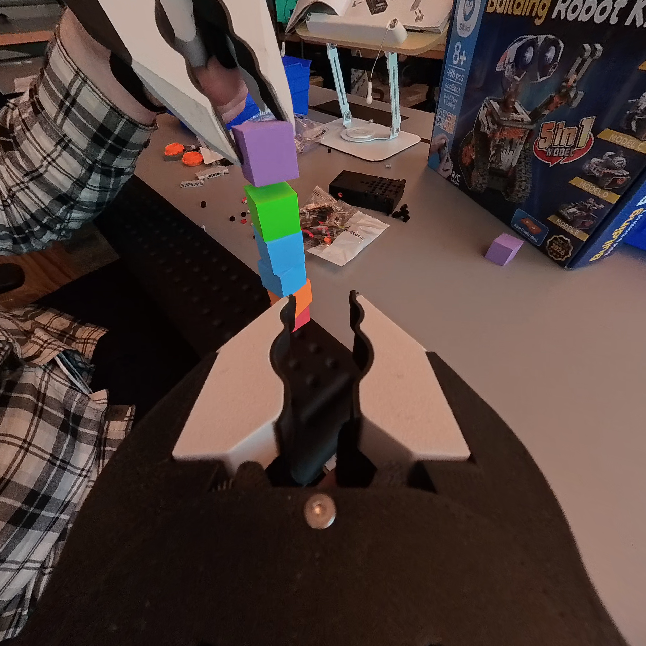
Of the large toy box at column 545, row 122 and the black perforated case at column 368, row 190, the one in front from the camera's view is the large toy box.
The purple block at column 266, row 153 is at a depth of fourteen centimetres.
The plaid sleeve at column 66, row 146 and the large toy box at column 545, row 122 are forty-nine centimetres apart.
